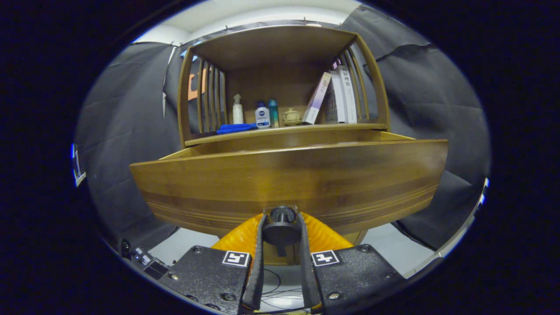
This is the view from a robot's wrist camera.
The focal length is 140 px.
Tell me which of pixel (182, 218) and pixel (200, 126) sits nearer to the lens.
Pixel (182, 218).
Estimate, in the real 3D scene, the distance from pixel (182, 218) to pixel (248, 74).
Around 697 mm.
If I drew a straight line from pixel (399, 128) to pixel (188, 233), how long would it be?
Around 1395 mm.
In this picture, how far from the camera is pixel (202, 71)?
Around 326 mm.
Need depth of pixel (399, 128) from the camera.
Around 662 mm.
